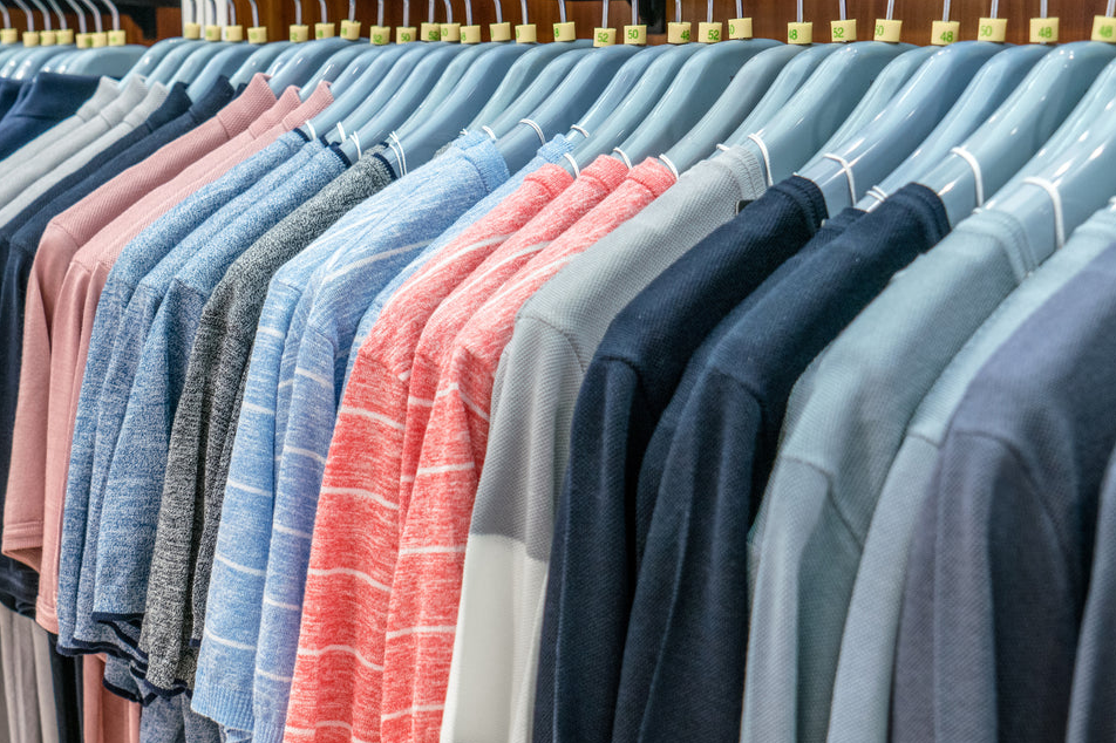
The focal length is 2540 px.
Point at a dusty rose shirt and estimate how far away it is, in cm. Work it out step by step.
Position in the image: (80, 338)
Edges: (6, 549), (322, 84)
Size in the image = sqrt((322 - 6)**2 + (549 - 84)**2) = 562 px
Real size ~ 39.0 cm
Distance from the camera = focal length * real size / size in the image = 2540 * 39.0 / 562 = 176.3 cm
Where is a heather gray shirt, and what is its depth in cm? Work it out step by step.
Position in the image: (220, 424)
Edges: (147, 676), (363, 161)
Size in the image = sqrt((363 - 147)**2 + (676 - 161)**2) = 558 px
Real size ~ 36.0 cm
Distance from the camera = focal length * real size / size in the image = 2540 * 36.0 / 558 = 163.9 cm
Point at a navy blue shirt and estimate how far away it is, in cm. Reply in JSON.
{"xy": [715, 566], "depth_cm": 130.8}
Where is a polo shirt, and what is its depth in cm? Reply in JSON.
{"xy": [1004, 651], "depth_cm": 122.7}
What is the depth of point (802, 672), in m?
1.297
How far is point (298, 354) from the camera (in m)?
1.551
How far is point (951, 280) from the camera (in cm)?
131.3
